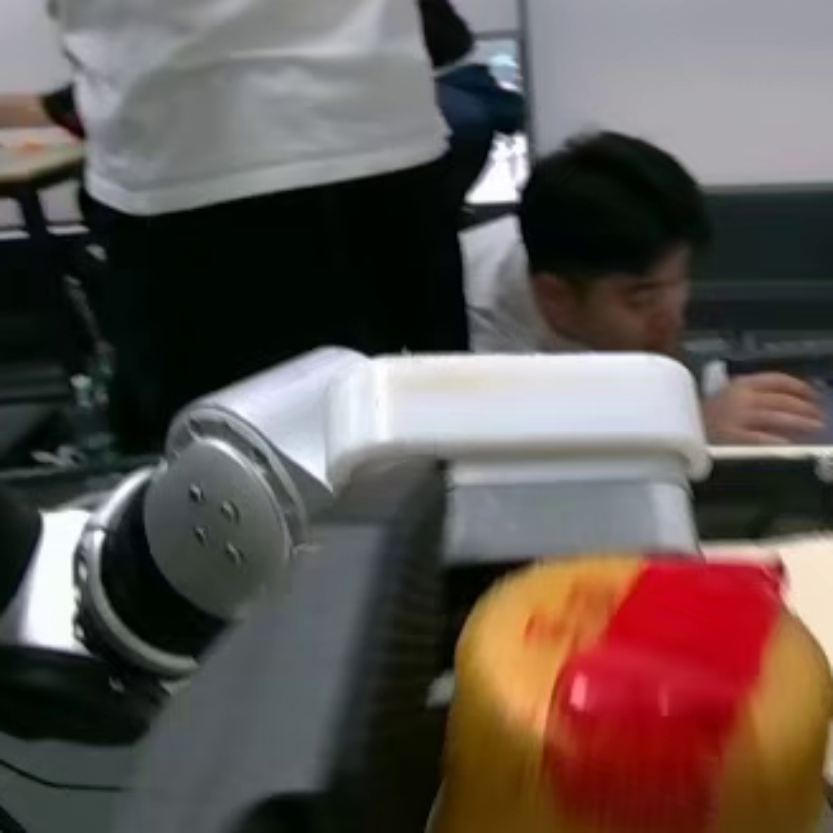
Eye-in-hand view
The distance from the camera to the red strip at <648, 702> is 0.07 meters.
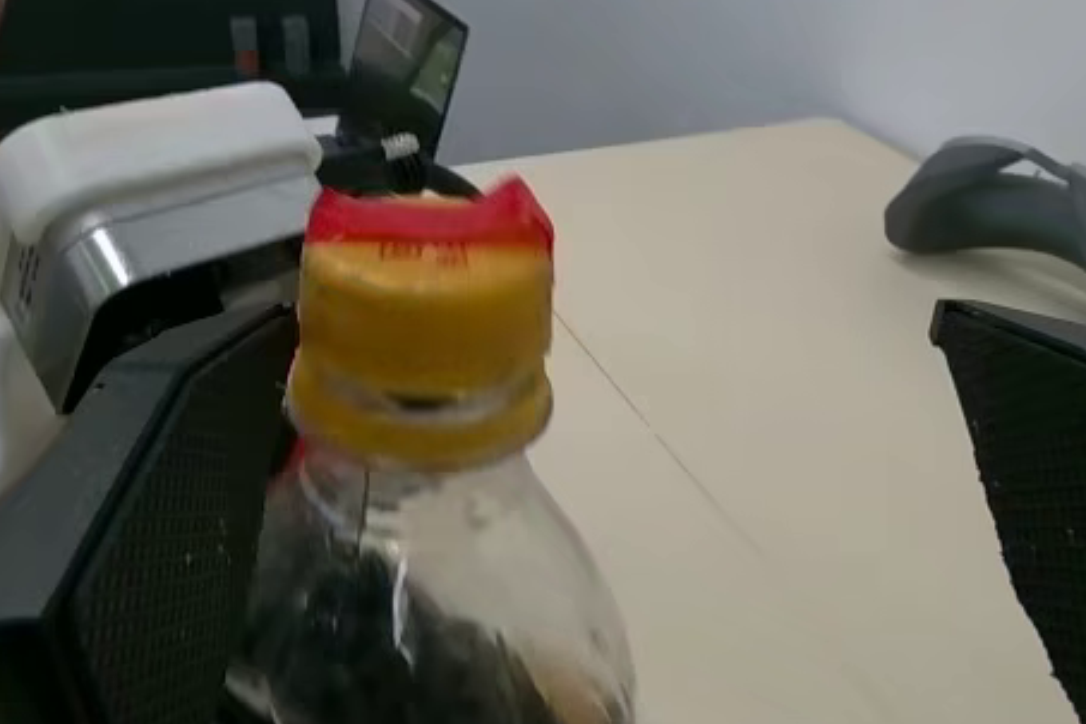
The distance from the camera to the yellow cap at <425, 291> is 0.09 meters.
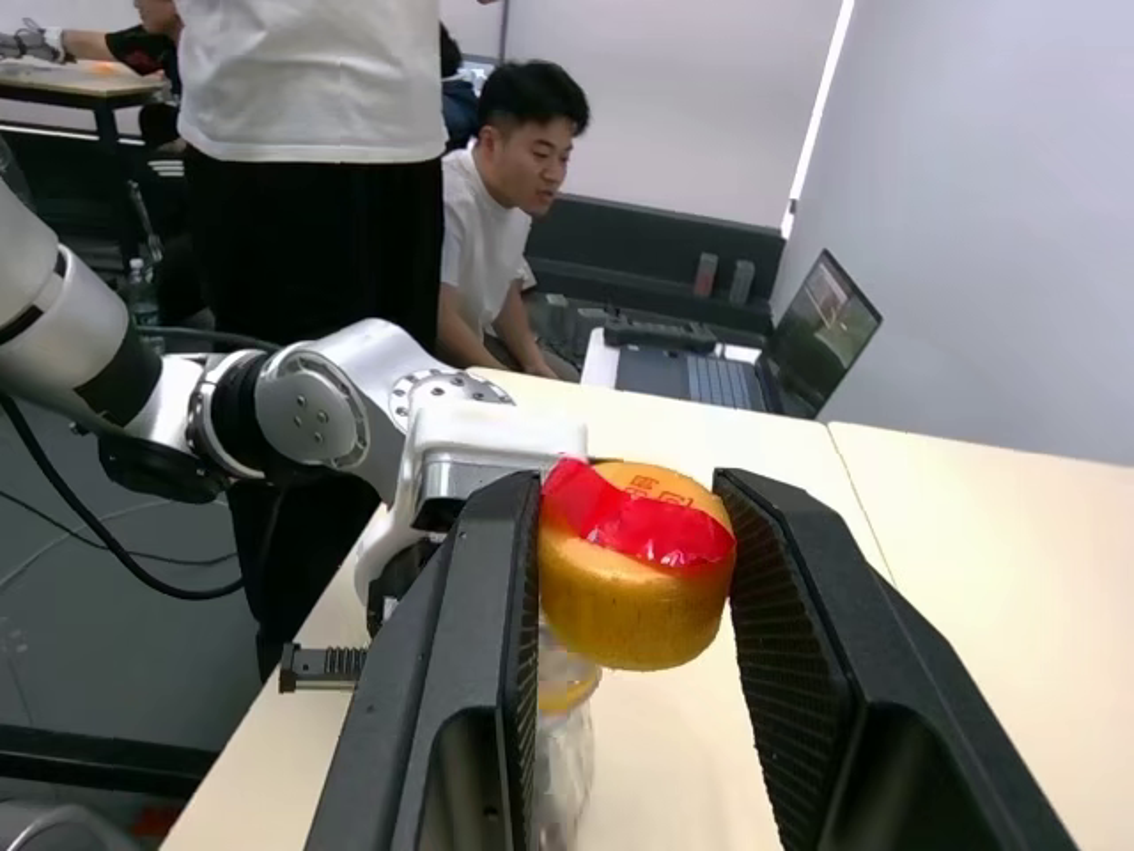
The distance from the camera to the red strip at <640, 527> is 0.09 meters.
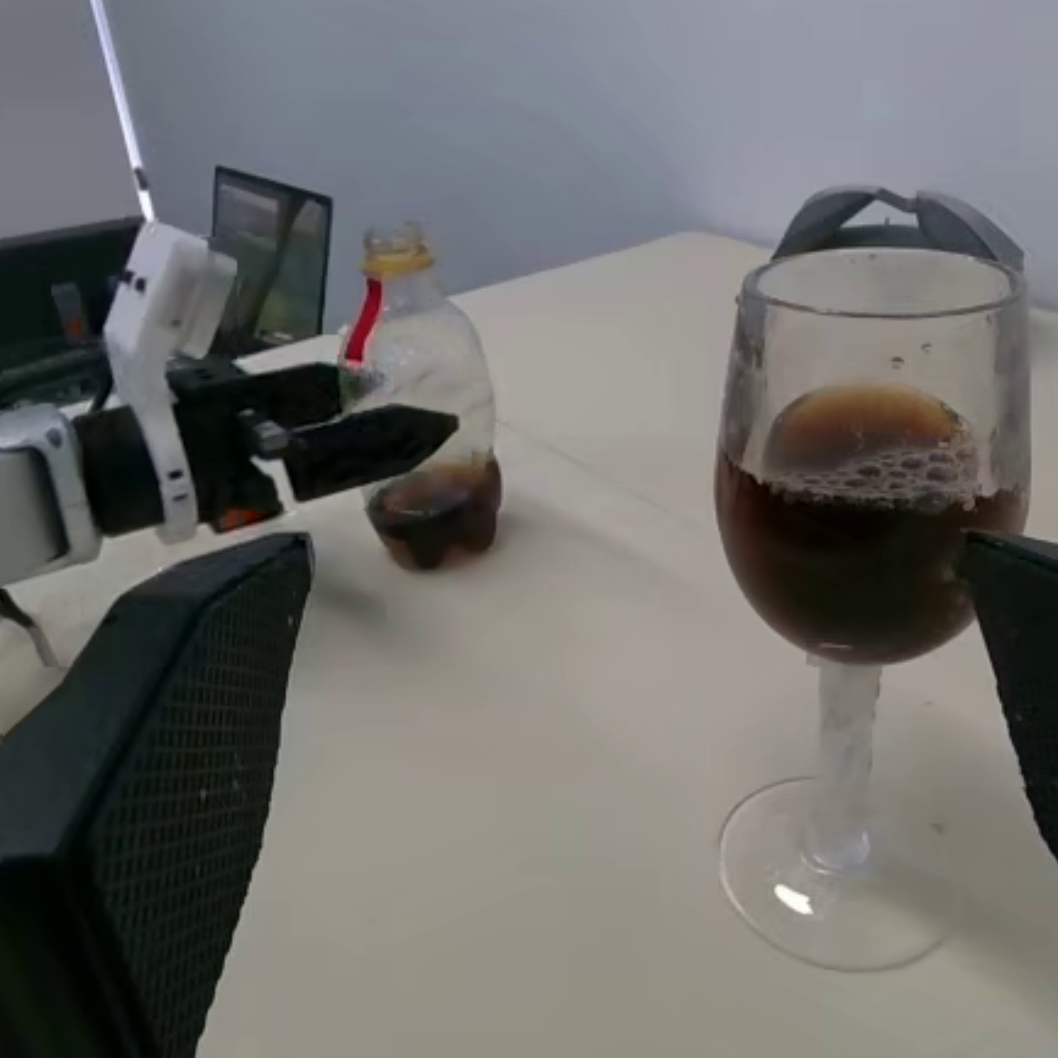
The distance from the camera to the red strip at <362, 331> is 0.40 meters.
